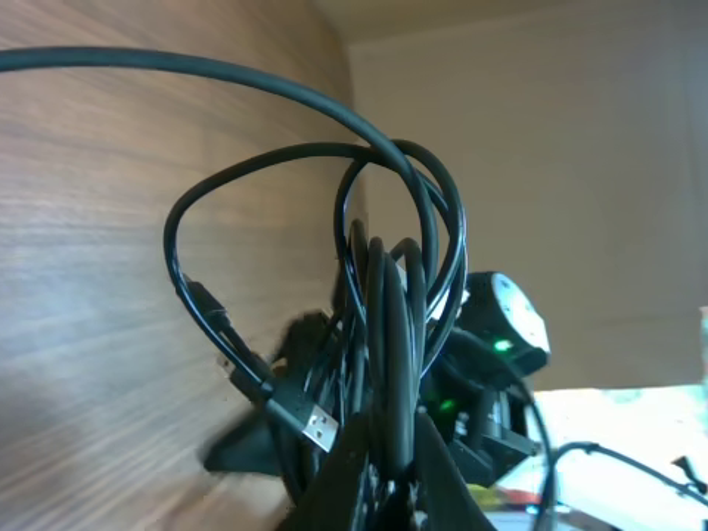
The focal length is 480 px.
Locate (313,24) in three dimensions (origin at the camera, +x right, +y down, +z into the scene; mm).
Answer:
(-68, -413, 824)

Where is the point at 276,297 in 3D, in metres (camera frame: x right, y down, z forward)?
(-0.095, 0.040, 0.605)

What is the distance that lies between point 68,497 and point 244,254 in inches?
11.22

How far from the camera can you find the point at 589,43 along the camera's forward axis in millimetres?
897

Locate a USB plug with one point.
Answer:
(314, 425)

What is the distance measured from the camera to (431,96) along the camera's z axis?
0.990 metres

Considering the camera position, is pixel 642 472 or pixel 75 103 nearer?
pixel 75 103

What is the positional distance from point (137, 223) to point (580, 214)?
32.64 inches

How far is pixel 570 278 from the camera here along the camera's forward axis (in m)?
0.948

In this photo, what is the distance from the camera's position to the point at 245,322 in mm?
532

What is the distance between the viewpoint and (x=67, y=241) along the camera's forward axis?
331mm

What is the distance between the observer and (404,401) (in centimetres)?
8.5

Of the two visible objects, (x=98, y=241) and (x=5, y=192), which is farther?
(x=98, y=241)

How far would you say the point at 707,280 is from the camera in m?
0.875

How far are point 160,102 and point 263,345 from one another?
0.908 feet

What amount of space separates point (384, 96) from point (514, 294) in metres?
0.798

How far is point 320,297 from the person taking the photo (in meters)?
0.744

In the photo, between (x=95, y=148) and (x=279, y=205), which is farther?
(x=279, y=205)
